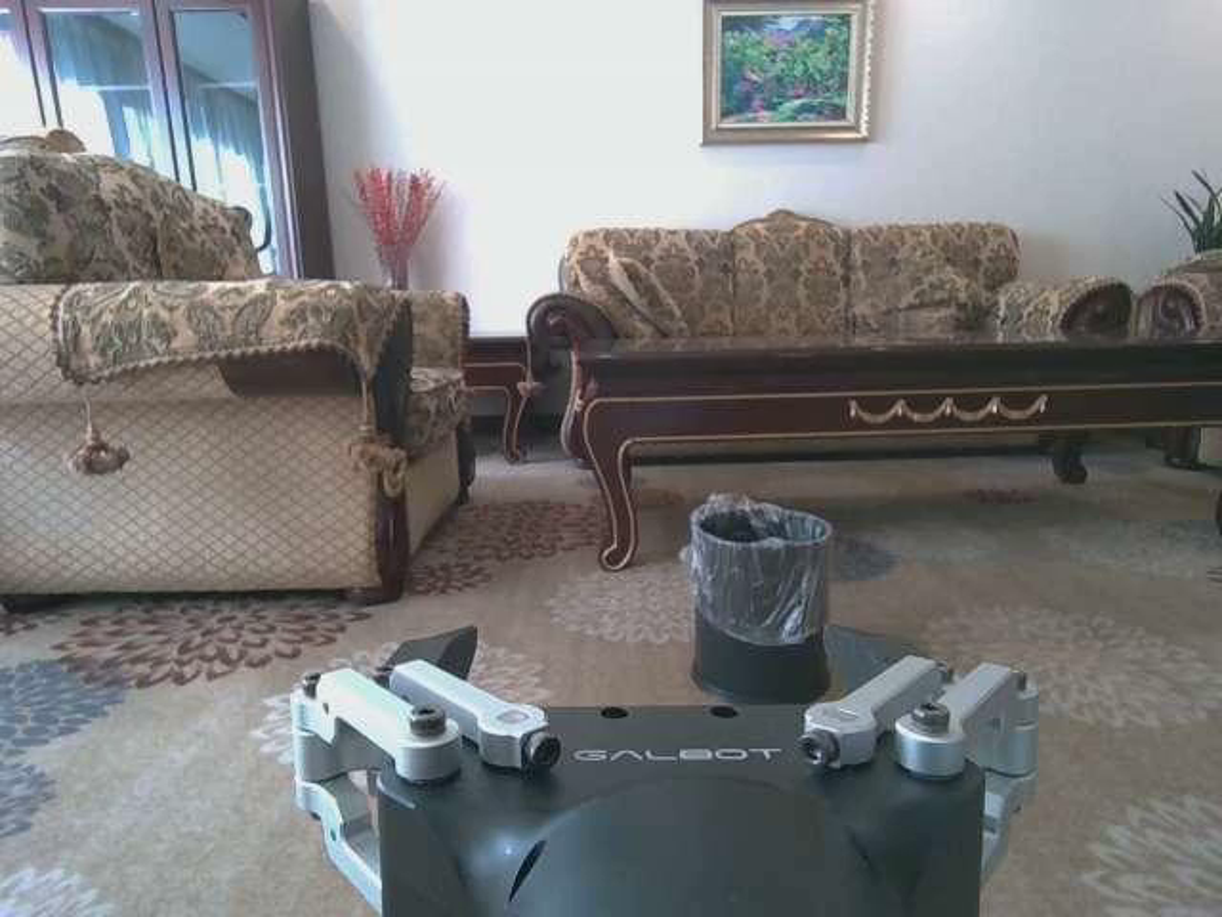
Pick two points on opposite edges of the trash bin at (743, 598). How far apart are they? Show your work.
True size ≈ 19.5 cm
Edge pixels: (696, 597), (826, 601)
Size in pixels = √((826 − 696)² + (601 − 597)²) = 130 px
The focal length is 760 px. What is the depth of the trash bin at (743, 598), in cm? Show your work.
Depth = focal length × true size / size in pixels = 760 × 19.5 / 130 = 114.0 cm
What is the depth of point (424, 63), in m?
3.421
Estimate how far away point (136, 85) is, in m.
3.088
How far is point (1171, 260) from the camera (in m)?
3.559
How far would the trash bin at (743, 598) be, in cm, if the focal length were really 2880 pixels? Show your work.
Depth = focal length × true size / size in pixels = 2880 × 19.5 / 130 = 432.0 cm
